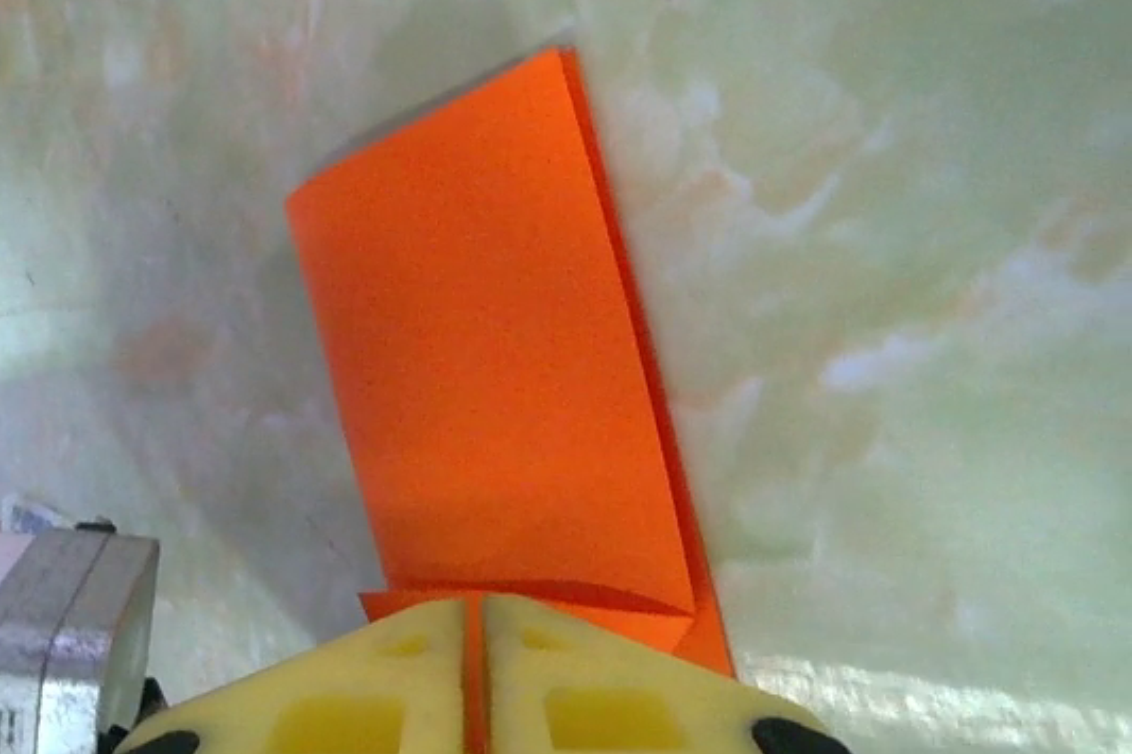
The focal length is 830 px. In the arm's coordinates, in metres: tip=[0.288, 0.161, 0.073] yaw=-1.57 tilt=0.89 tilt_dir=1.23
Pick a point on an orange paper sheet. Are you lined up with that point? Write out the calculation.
Orange paper sheet: pixel (468, 275)
Going straight down, the gripper lands at: (762, 490)
Gap right in the image ≈ -0.063 m
Gap up in the image ≈ 0.031 m
Image right, in the arm's axes = (cos(yaw), sin(yaw)) = (cos(-1.57), sin(-1.57)) = (0.001, -1.000)
Image up, in the arm's axes = (-sin(yaw), cos(yaw)) = (1.000, 0.001)
Move = gap right × image right + gap up × image up = -0.063 × (0.001, -1.000) + 0.031 × (1.000, 0.001) = (0.031, 0.063) m
Goal = tip + move = (0.288, 0.161) + (0.031, 0.063) = (0.319, 0.224) m
Distance to move = √(0.031² + 0.063²) = 0.070 m
Lined up (within 0.02 m)? 0.070 ≥ 0.02, so no
